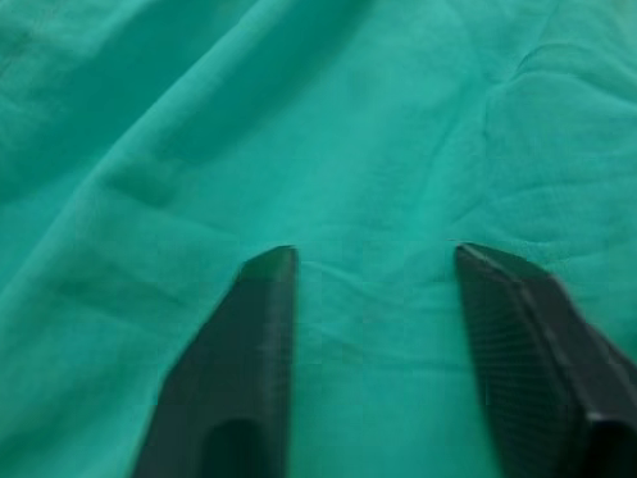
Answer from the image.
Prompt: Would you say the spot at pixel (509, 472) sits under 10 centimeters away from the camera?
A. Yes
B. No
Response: A

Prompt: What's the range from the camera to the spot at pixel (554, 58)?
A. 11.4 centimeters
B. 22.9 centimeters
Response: A

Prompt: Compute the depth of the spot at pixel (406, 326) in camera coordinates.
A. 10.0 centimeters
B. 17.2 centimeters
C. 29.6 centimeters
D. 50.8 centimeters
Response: A

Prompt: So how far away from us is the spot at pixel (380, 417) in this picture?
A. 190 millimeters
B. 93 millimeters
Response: B

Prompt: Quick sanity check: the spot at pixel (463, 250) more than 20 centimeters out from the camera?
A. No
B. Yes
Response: A

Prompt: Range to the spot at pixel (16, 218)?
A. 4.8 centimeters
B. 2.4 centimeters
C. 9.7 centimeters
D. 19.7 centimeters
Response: C

